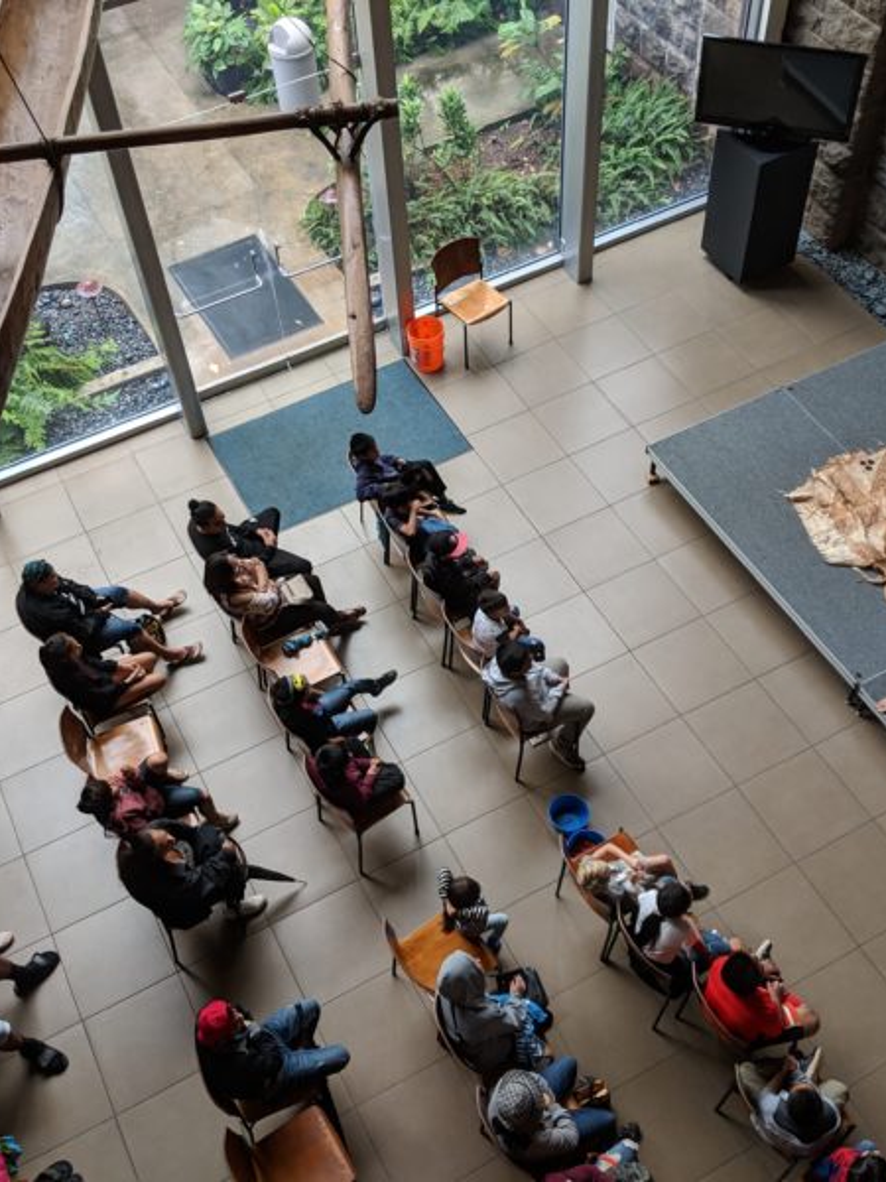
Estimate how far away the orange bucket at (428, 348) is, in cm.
812.1
